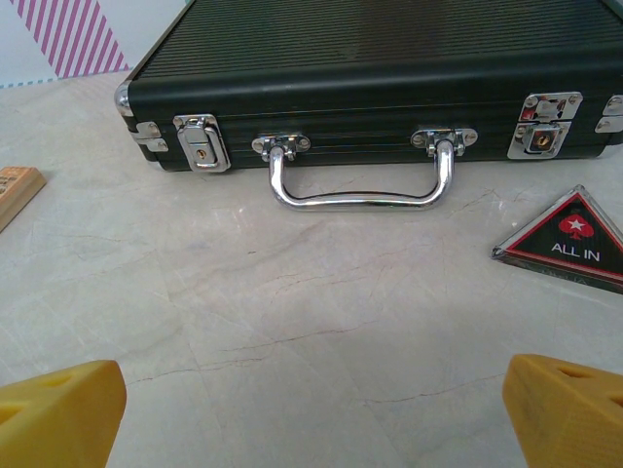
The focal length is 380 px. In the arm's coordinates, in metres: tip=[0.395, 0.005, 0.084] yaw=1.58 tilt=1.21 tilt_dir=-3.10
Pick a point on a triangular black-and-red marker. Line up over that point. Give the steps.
Triangular black-and-red marker: at (571, 243)
Spot straight below the gripper: (334, 455)
Error right in the image ≈ 0.123 m
Error up in the image ≈ 0.086 m
Image right, in the arm's axes = (cos(yaw), sin(yaw)) = (cos(1.58), sin(1.58)) = (-0.009, 1.000)
Image up, in the arm's axes = (-sin(yaw), cos(yaw)) = (-1.000, -0.009)
Move = error right × image right + error up × image up = 0.123 × (-0.009, 1.000) + 0.086 × (-1.000, -0.009) = (-0.087, 0.122) m
Target = tip + move = (0.395, 0.005) + (-0.087, 0.122) = (0.308, 0.127) m
Length of the move = √((-0.087)² + 0.122²) = 0.150 m
Lined up before moving (within 0.02 m)? 0.150 ≥ 0.02, so no
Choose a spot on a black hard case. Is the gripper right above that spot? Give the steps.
Black hard case: at (351, 73)
Spot straight below the gripper: (334, 455)
Error right in the image ≈ 0.023 m
Error up in the image ≈ 0.162 m
Image right, in the arm's axes = (cos(yaw), sin(yaw)) = (cos(1.58), sin(1.58)) = (-0.009, 1.000)
Image up, in the arm's axes = (-sin(yaw), cos(yaw)) = (-1.000, -0.009)
Move = error right × image right + error up × image up = 0.023 × (-0.009, 1.000) + 0.162 × (-1.000, -0.009) = (-0.162, 0.022) m
Target = tip + move = (0.395, 0.005) + (-0.162, 0.022) = (0.233, 0.027) m
Length of the move = √((-0.162)² + 0.022²) = 0.163 m
Lined up (within 0.02 m)? 0.163 ≥ 0.02, so no
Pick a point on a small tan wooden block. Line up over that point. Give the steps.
Small tan wooden block: at (20, 182)
Spot straight below the gripper: (334, 455)
Error right in the image ≈ -0.211 m
Error up in the image ≈ 0.174 m
Image right, in the arm's axes = (cos(yaw), sin(yaw)) = (cos(1.58), sin(1.58)) = (-0.009, 1.000)
Image up, in the arm's axes = (-sin(yaw), cos(yaw)) = (-1.000, -0.009)
Move = error right × image right + error up × image up = -0.211 × (-0.009, 1.000) + 0.174 × (-1.000, -0.009) = (-0.172, -0.213) m
Target = tip + move = (0.395, 0.005) + (-0.172, -0.213) = (0.223, -0.208) m
Length of the move = √((-0.172)² + (-0.213)²) = 0.274 m
Lined up before moving (within 0.02 m)? 0.274 ≥ 0.02, so no
